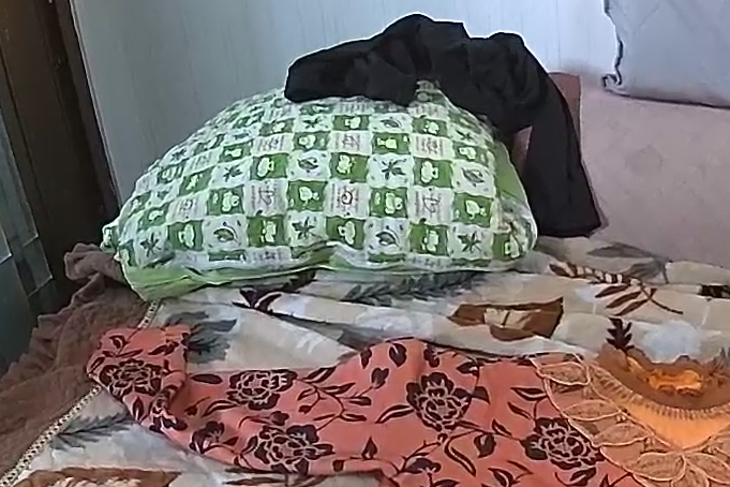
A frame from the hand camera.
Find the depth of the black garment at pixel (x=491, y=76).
780 mm.

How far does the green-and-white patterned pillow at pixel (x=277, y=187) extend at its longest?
496 mm.

